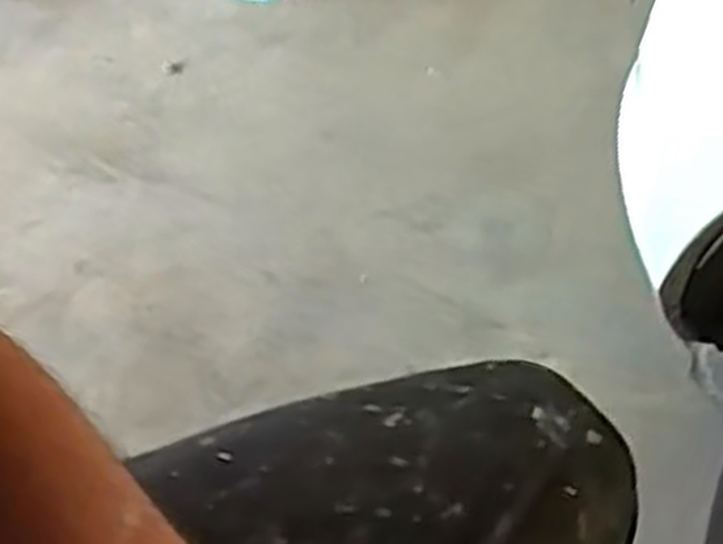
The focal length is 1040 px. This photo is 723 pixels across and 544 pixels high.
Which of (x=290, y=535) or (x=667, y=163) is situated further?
(x=667, y=163)

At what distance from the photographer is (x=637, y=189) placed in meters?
1.069

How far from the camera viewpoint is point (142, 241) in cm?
107.3

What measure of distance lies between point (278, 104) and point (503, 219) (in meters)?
0.298

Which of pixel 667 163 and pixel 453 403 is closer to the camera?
pixel 453 403

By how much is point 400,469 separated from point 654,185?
0.636 m

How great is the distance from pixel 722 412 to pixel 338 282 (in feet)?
1.286

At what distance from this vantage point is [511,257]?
46.06 inches

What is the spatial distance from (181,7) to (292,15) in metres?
0.147

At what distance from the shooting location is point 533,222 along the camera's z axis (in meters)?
1.188

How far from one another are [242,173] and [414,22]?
1.313 feet

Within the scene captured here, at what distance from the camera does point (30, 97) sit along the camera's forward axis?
48.46 inches

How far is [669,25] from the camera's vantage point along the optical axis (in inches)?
37.19

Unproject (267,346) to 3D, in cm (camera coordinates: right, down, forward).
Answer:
(-9.6, 7.5, 105.1)

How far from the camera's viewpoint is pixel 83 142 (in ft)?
3.824

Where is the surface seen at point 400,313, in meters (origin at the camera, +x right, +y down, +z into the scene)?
(0.037, 0.043, 1.107)

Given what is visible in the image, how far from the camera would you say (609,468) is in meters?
0.528

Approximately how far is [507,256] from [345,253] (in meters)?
0.182

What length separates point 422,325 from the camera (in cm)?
110.4

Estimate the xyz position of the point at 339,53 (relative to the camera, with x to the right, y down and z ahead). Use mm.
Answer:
(-30, -283, 1345)
